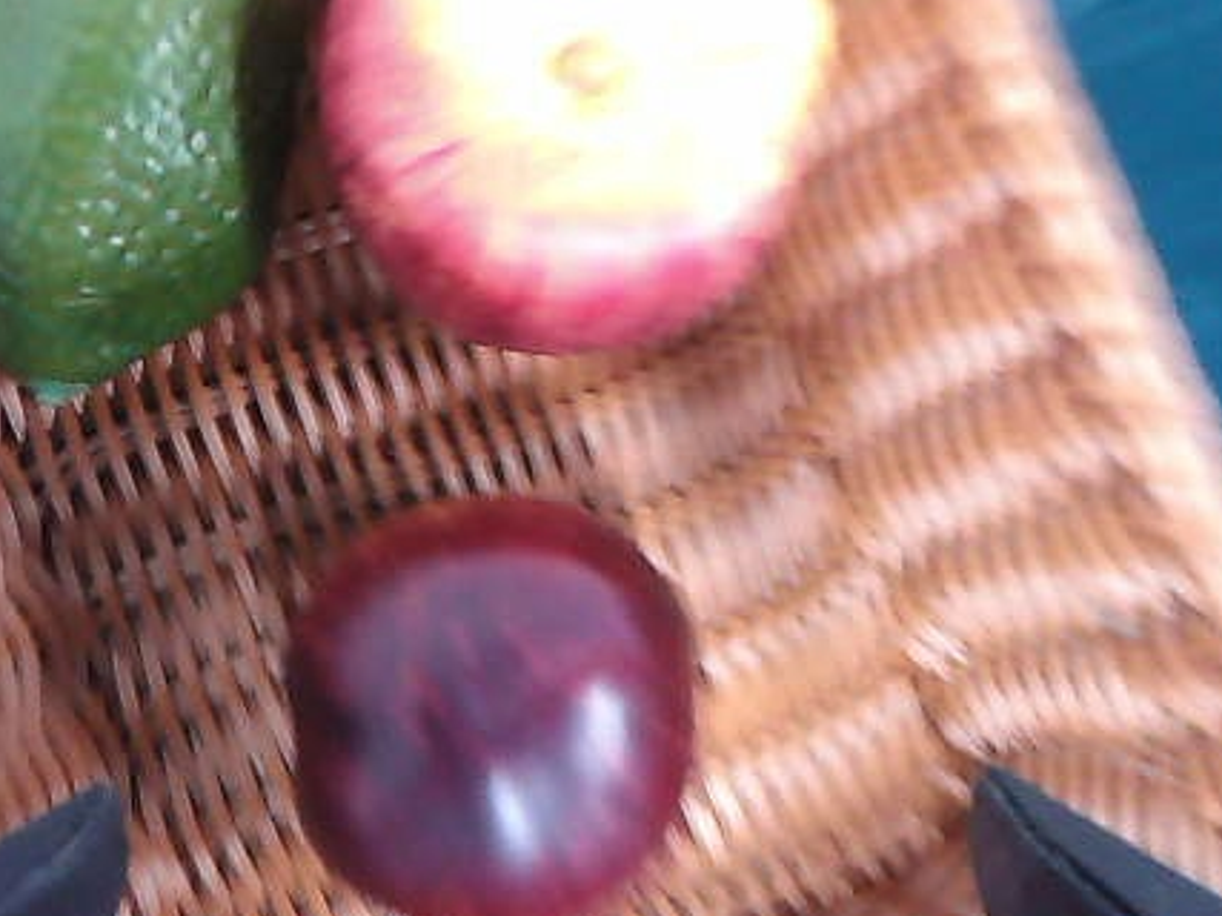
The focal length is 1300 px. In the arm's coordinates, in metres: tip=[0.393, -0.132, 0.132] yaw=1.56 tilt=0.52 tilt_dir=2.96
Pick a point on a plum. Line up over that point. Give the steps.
Plum: pixel (490, 711)
Where the gripper would land: (535, 790)
Error right in the image ≈ -0.005 m
Error up in the image ≈ 0.010 m
Image right, in the arm's axes = (cos(yaw), sin(yaw)) = (cos(1.56), sin(1.56)) = (0.011, 1.000)
Image up, in the arm's axes = (-sin(yaw), cos(yaw)) = (-1.000, 0.011)
Move = error right × image right + error up × image up = -0.005 × (0.011, 1.000) + 0.010 × (-1.000, 0.011) = (-0.010, -0.005) m
Target = tip + move = (0.393, -0.132) + (-0.010, -0.005) = (0.383, -0.137) m
Length of the move = √((-0.010)² + (-0.005)²) = 0.011 m
Lined up already (within 0.02 m)? 0.011 < 0.02, so yes
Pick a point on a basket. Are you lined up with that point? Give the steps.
Basket: pixel (819, 676)
Where the gripper would land: (535, 790)
Error right in the image ≈ 0.055 m
Error up in the image ≈ 0.015 m
Image right, in the arm's axes = (cos(yaw), sin(yaw)) = (cos(1.56), sin(1.56)) = (0.011, 1.000)
Image up, in the arm's axes = (-sin(yaw), cos(yaw)) = (-1.000, 0.011)
Move = error right × image right + error up × image up = 0.055 × (0.011, 1.000) + 0.015 × (-1.000, 0.011) = (-0.014, 0.055) m
Target = tip + move = (0.393, -0.132) + (-0.014, 0.055) = (0.379, -0.077) m
Length of the move = √((-0.014)² + 0.055²) = 0.057 m
Lined up (within 0.02 m)? 0.057 ≥ 0.02, so no
